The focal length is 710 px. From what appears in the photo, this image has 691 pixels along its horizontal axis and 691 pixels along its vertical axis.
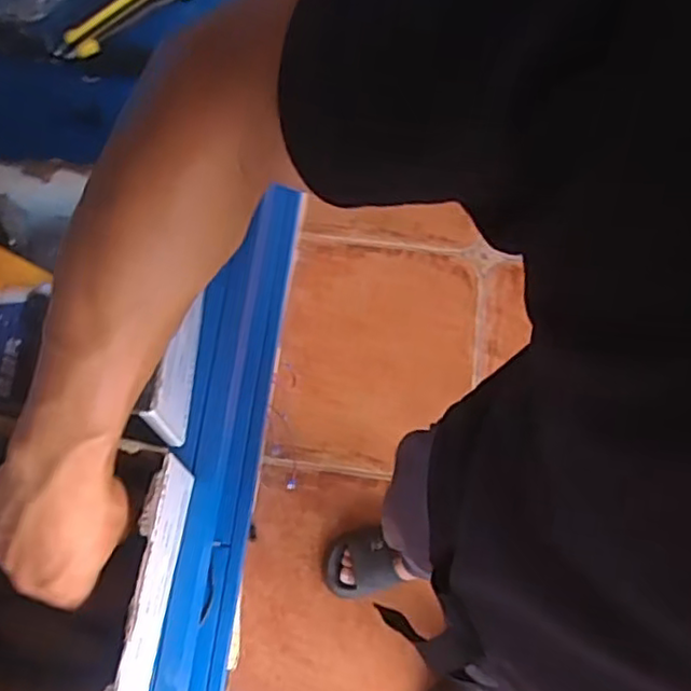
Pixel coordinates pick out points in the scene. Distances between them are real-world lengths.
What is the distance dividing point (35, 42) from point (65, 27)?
0.032 metres

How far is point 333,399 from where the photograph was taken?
1399 millimetres

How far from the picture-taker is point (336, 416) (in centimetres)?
138.9

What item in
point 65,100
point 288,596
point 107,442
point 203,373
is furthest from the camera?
point 288,596

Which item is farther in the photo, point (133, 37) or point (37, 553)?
point (133, 37)

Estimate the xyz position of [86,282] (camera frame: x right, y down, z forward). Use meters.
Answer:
(-0.122, -0.029, 0.320)

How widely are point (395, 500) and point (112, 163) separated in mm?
510

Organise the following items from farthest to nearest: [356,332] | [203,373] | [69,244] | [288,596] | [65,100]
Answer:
1. [356,332]
2. [288,596]
3. [65,100]
4. [203,373]
5. [69,244]

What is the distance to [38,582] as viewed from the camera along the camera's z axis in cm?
37.7

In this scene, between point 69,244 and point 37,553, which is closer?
point 69,244

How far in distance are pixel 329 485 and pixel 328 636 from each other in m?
0.273

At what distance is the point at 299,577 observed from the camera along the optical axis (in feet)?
4.223

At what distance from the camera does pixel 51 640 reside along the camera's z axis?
0.462 meters

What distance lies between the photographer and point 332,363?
141.3 centimetres

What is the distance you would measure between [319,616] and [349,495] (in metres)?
0.228

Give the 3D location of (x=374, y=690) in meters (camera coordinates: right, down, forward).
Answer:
(0.048, 0.616, 1.236)

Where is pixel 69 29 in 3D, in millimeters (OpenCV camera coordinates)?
(-246, -279, 618)

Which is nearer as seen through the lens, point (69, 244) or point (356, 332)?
point (69, 244)

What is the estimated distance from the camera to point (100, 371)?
337 mm

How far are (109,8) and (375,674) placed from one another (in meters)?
1.116

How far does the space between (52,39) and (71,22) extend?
25 millimetres

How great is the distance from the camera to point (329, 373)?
1408 millimetres

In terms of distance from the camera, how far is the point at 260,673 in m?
1.218
